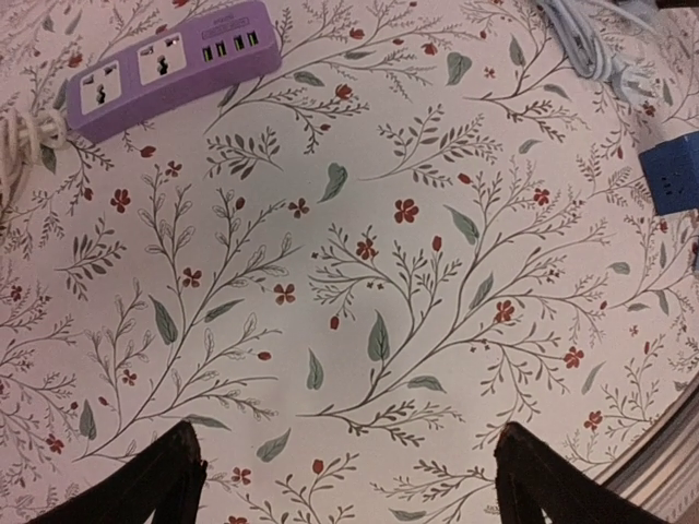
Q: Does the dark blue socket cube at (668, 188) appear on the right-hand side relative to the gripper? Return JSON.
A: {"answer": true}
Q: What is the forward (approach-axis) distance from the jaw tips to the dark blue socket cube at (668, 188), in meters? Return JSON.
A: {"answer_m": 0.169}
